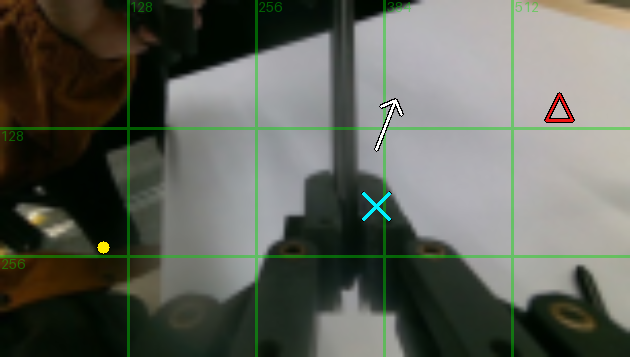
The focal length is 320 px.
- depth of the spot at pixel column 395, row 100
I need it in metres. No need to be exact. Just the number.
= 0.33
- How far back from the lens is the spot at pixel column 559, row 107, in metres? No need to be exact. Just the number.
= 0.27
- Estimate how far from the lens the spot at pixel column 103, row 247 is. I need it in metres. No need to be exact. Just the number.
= 0.47
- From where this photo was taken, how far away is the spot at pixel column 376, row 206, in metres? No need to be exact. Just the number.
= 0.09
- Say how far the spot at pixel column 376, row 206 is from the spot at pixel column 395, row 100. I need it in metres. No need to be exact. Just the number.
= 0.27
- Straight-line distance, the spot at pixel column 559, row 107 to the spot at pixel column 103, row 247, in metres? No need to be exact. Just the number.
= 0.58
